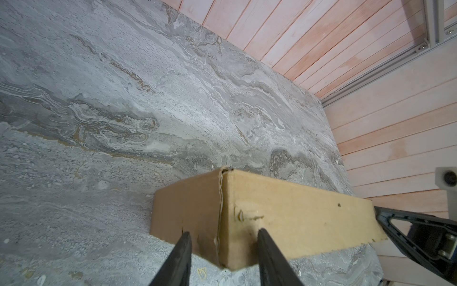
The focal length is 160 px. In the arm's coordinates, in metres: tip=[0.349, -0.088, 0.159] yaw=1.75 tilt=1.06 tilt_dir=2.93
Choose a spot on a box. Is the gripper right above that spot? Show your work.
Box: at (296, 217)
Spot straight below the gripper: (222, 240)
Offset right in the image ≈ 0.063 m
Offset up in the image ≈ 0.013 m
Image right, in the arm's axes = (cos(yaw), sin(yaw)) = (cos(1.75), sin(1.75)) = (-0.178, 0.984)
Image up, in the arm's axes = (-sin(yaw), cos(yaw)) = (-0.984, -0.178)
Move = offset right * image right + offset up * image up = 0.063 * (-0.178, 0.984) + 0.013 * (-0.984, -0.178) = (-0.024, 0.060) m
Goal = tip + move = (0.349, -0.088) + (-0.024, 0.060) = (0.325, -0.028) m
Distance to move = sqrt((-0.024)^2 + 0.060^2) = 0.065 m
Lined up (within 0.02 m)? 0.065 >= 0.02, so no
